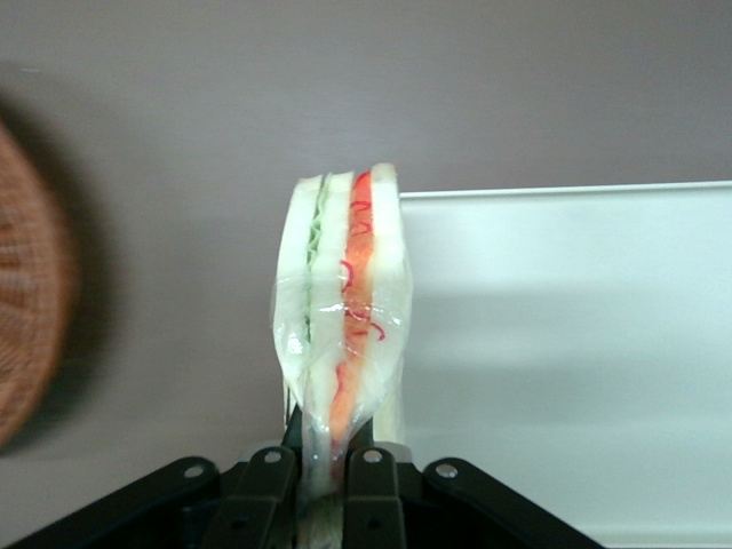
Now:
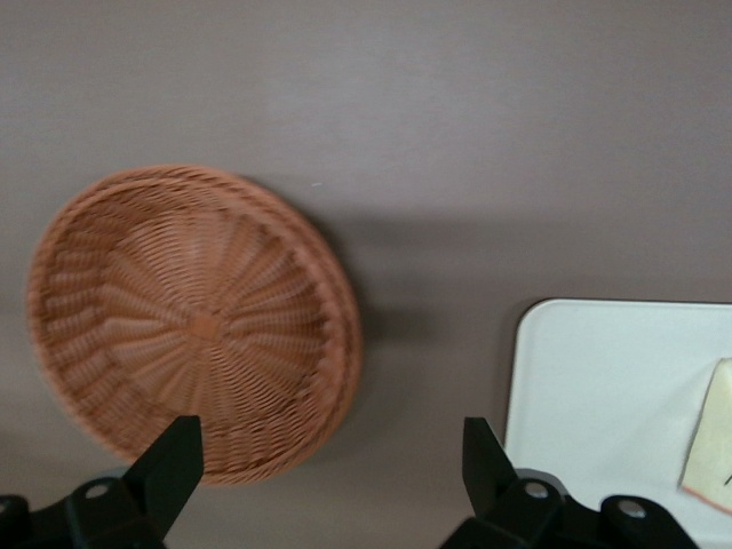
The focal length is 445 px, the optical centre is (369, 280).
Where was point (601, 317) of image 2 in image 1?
[408, 224]
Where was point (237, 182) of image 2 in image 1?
out of view
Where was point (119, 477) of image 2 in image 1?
on the gripper
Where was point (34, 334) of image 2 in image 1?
out of view
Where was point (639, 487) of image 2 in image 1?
[500, 463]
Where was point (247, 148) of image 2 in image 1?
out of view
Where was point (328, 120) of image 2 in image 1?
out of view
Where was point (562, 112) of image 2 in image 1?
out of view
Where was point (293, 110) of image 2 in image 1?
out of view
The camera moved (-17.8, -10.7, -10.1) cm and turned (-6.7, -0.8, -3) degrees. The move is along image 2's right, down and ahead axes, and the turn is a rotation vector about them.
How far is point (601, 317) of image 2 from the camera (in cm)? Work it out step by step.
Same point in image 1: (408, 224)
Lens distortion: small
Corrected for the turn = (408, 224) rotated by (6.7, 0.8, 3) degrees = (420, 172)
Parallax in x = 420 − 601 = -181 px
Pixels from centre = 420 − 369 = 51 px
Depth = (focal length × move right − pixels from centre × move ahead) ÷ parallax = (445 × (-17.8) − 51 × (-10.1)) ÷ (-181) = (-7921 − (-515.1)) ÷ (-181) = -7405.9 ÷ (-181) = 40.9 cm
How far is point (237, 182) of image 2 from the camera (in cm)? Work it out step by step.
Same point in image 1: out of view, so can't triangulate
Estimated depth ≈ 33.6 cm
